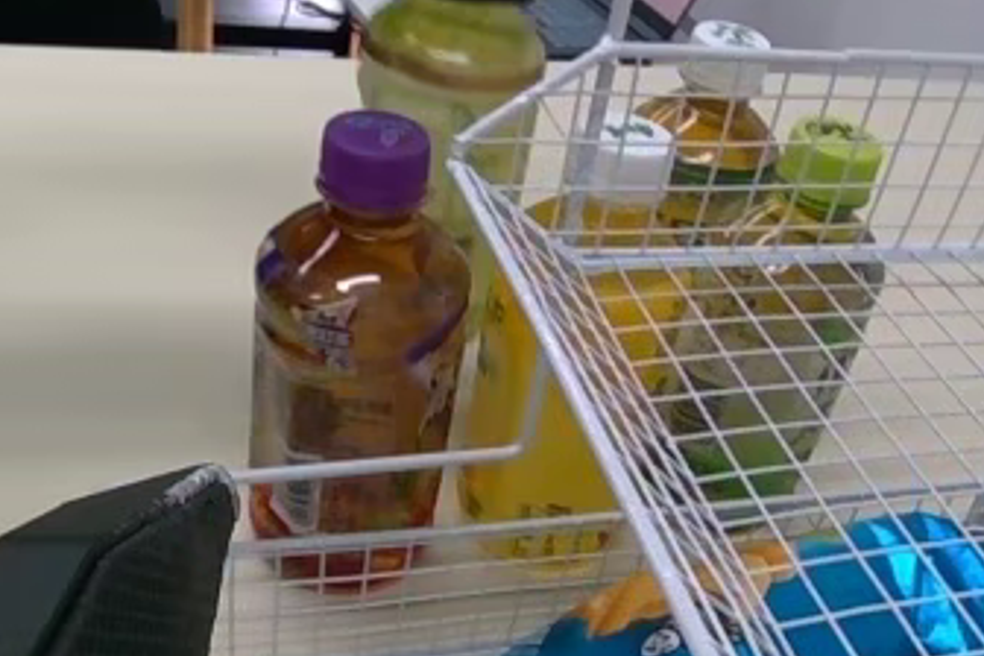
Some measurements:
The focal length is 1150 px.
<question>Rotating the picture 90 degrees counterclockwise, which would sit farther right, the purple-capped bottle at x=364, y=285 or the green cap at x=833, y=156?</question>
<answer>the purple-capped bottle</answer>
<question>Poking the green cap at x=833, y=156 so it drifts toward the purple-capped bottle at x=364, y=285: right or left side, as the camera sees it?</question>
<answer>right</answer>
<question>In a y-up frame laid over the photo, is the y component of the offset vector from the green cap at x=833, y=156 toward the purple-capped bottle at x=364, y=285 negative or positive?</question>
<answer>negative</answer>
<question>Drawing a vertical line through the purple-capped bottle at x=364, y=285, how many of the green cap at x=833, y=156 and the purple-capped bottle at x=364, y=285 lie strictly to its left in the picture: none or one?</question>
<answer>none</answer>
